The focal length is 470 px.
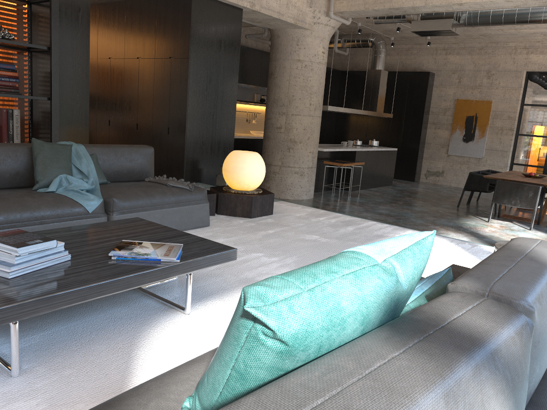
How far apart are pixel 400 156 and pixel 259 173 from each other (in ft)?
31.0

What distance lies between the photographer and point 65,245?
2413mm

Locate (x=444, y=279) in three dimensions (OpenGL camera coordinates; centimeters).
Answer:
(55, -24, -151)

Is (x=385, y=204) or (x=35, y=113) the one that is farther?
(x=385, y=204)

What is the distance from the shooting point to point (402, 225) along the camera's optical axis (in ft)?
24.3

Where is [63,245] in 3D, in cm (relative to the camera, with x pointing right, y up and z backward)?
(-97, -19, -220)

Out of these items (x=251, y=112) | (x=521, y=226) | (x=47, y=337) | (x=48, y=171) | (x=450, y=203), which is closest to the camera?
(x=47, y=337)

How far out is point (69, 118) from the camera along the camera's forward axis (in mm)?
5171

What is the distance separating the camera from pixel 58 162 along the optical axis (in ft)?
11.6

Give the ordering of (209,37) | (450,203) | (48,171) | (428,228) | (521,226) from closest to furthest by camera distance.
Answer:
1. (48,171)
2. (209,37)
3. (428,228)
4. (521,226)
5. (450,203)

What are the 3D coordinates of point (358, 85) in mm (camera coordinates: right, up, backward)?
(2538, 3557, -14112)

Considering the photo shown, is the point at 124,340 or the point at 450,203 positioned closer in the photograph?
the point at 124,340

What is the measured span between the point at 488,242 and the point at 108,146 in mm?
5306

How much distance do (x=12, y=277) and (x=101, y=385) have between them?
1.93 feet

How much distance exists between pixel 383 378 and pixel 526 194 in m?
8.26

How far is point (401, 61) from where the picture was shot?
13643 mm

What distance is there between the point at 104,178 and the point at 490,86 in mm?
11304

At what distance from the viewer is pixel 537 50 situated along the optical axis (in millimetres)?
11549

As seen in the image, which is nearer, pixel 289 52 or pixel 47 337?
pixel 47 337

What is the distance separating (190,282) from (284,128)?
6499 mm

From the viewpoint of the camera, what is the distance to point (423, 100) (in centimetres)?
1296

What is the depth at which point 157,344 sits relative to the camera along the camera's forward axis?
2.11 meters

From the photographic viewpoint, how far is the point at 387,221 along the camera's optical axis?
24.9 ft
